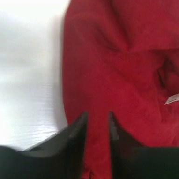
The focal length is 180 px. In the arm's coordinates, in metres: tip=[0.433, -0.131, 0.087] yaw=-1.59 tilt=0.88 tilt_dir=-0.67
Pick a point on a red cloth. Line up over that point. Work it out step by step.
Red cloth: at (132, 49)
Spot straight below the gripper: (64, 98)
Error right in the image ≈ 0.063 m
Error up in the image ≈ 0.051 m
Image right, in the arm's axes = (cos(yaw), sin(yaw)) = (cos(-1.59), sin(-1.59)) = (-0.019, -1.000)
Image up, in the arm's axes = (-sin(yaw), cos(yaw)) = (1.000, -0.019)
Move = error right * image right + error up * image up = 0.063 * (-0.019, -1.000) + 0.051 * (1.000, -0.019) = (0.050, -0.064) m
Goal = tip + move = (0.433, -0.131) + (0.050, -0.064) = (0.483, -0.195) m
Distance to move = sqrt(0.050^2 + (-0.064)^2) = 0.081 m
Lined up before moving (within 0.02 m)? 0.081 >= 0.02, so no
